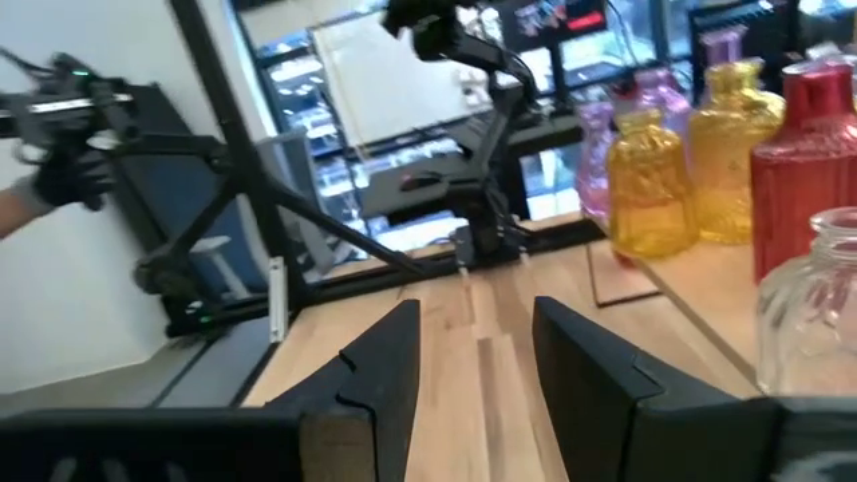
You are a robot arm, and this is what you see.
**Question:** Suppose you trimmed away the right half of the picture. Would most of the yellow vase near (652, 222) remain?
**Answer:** no

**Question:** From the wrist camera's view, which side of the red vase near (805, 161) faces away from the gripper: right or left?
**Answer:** right

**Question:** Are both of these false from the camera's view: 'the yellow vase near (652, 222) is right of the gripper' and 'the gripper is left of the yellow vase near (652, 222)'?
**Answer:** no

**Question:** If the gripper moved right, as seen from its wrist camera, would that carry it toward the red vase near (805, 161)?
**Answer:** yes

